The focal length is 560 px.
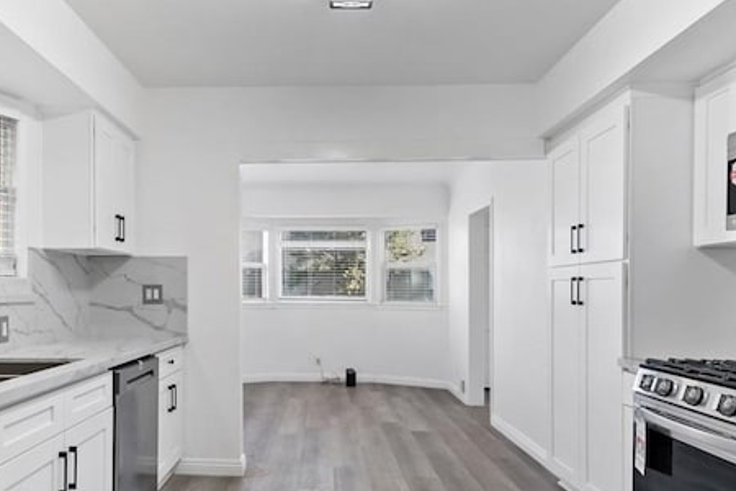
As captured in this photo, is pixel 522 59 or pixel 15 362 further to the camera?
pixel 522 59

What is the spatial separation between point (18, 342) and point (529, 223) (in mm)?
3490

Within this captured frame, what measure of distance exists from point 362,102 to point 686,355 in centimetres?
233

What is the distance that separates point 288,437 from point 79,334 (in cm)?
189

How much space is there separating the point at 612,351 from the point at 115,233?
285 cm

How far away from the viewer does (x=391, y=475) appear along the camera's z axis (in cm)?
358

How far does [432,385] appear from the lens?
6.77 meters

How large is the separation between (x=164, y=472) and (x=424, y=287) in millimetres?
4489

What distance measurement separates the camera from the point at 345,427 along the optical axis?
4.77 meters

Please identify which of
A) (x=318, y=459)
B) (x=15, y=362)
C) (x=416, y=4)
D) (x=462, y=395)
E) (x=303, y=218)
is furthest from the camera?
(x=303, y=218)

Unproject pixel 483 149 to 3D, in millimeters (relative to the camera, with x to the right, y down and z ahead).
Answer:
(744, -624, 3803)

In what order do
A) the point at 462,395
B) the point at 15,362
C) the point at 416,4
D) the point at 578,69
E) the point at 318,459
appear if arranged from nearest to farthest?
the point at 15,362
the point at 416,4
the point at 578,69
the point at 318,459
the point at 462,395

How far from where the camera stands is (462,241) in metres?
6.26

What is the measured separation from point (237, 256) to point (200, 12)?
5.12 ft

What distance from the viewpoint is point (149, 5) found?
2576 millimetres

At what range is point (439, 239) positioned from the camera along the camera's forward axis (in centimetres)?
705

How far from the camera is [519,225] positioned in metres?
4.57

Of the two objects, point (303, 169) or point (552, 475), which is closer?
point (552, 475)

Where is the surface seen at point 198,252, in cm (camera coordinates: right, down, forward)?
(-114, 5, 363)

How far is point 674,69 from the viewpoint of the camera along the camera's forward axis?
8.75 ft

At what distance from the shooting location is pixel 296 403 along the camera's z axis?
5.72m

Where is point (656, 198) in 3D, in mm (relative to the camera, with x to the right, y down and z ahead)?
(1353, -215, 2820)
